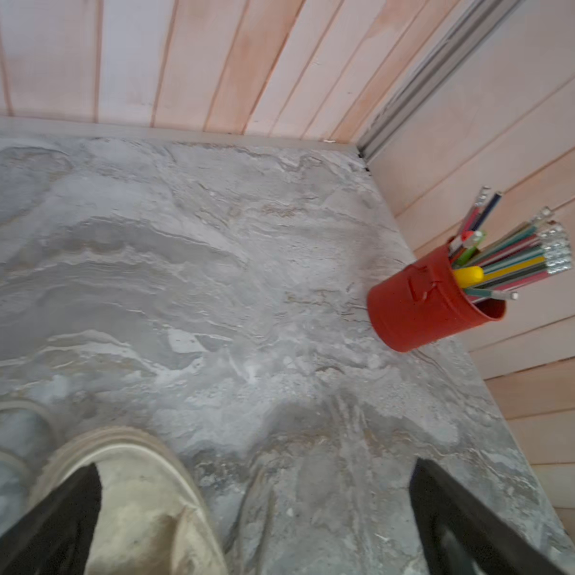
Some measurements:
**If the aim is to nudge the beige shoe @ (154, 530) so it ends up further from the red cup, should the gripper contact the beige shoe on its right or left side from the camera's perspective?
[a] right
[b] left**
[a]

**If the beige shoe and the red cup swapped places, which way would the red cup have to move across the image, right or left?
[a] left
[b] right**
[a]

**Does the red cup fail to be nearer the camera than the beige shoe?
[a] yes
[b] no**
[a]

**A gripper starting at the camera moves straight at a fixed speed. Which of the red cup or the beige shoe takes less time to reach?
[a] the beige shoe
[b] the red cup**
[a]

